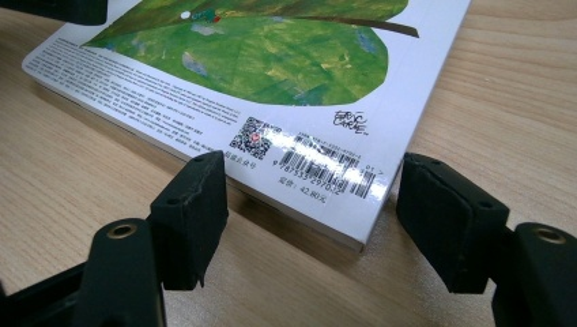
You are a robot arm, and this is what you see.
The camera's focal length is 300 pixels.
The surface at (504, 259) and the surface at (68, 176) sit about 152 millimetres from each other.
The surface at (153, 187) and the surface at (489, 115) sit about 140 millimetres from each other.
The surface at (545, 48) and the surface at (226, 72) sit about 144 millimetres from each other.
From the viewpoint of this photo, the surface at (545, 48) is 135 millimetres away.
